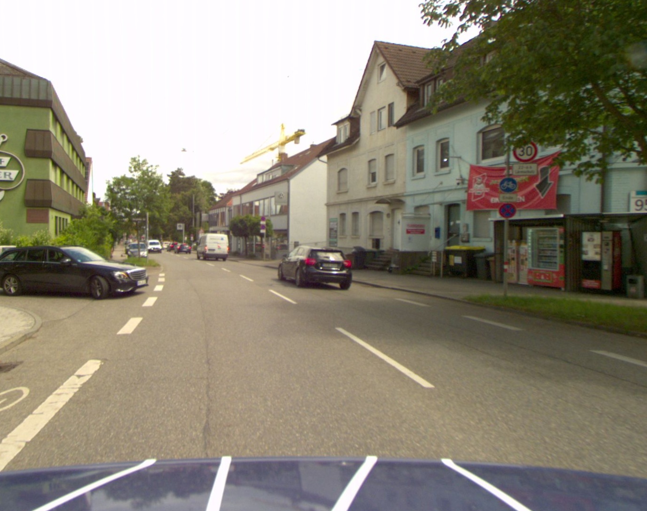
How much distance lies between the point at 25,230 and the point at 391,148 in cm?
2120

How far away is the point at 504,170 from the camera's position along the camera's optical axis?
18.6 metres

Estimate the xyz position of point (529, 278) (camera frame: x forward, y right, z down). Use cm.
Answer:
(1656, 664, 76)

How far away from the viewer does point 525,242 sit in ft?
57.0

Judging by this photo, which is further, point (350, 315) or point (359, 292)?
point (359, 292)

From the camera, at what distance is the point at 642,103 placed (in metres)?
12.2

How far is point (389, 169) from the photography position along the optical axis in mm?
25572

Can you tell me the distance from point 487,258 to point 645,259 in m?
4.76

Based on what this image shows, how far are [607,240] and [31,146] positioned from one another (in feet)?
84.3

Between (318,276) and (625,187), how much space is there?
31.0 feet

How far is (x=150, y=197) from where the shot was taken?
2533 centimetres

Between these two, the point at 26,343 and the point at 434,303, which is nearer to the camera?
the point at 26,343

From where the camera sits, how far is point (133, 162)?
26.3 meters

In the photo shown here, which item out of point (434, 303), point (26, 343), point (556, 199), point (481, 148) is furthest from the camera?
point (481, 148)

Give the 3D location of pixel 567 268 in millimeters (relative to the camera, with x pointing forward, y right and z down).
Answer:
(15213, 7118, 373)

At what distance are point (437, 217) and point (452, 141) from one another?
3531 mm

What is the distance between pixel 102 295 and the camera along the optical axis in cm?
1050

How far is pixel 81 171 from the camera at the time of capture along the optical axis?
1526 inches

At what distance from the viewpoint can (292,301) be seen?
11871 millimetres

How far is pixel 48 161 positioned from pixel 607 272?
25.2m

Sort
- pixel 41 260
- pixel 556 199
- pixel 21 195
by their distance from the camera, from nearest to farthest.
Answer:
1. pixel 41 260
2. pixel 556 199
3. pixel 21 195

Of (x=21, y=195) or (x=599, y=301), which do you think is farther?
(x=21, y=195)

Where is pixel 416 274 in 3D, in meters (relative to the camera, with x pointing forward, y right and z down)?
(20.76, 3.86, 0.86)
